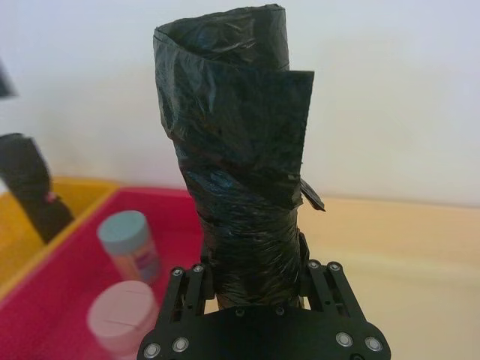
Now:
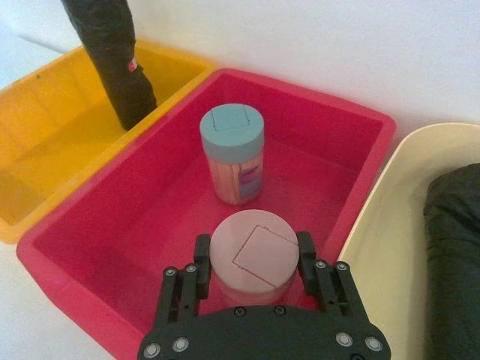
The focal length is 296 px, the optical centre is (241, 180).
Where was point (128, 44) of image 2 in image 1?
[45, 183]
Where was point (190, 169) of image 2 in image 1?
[104, 268]
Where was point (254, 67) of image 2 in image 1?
[148, 181]
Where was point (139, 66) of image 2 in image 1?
[57, 196]
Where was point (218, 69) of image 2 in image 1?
[116, 189]
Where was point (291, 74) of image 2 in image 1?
[173, 182]
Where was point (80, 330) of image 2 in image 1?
out of view
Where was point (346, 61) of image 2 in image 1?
hidden
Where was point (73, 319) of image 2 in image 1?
out of view
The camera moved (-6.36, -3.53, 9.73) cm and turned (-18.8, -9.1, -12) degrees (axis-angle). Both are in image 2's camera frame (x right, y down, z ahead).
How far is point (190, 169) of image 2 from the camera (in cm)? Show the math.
Match in image 1: (104, 268)
Lens distortion: small
Without the rotation = (104, 268) rotated by (18.8, 9.1, 12) degrees = (156, 144)
Disparity in x = 156 - 190 = -34 px
Pixels from centre = 156 - 241 = -85 px
Depth = (focal length * move right - pixels from centre * move ahead) / disparity = (296 * (-6.36) - (-85) * 9.73) / (-34) = (-1882.56 - (-827.05)) / (-34) = -1055.51 / (-34) = 31.0 cm
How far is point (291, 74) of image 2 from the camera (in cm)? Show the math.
Match in image 1: (173, 182)
Lens distortion: small
Without the rotation = (173, 182) rotated by (18.8, 9.1, 12) degrees = (230, 73)
Disparity in x = 230 - 291 = -61 px
Pixels from centre = 230 - 241 = -11 px
Depth = (focal length * move right - pixels from centre * move ahead) / disparity = (296 * (-6.36) - (-11) * 9.73) / (-61) = (-1882.56 - (-107.03)) / (-61) = -1775.53 / (-61) = 29.1 cm
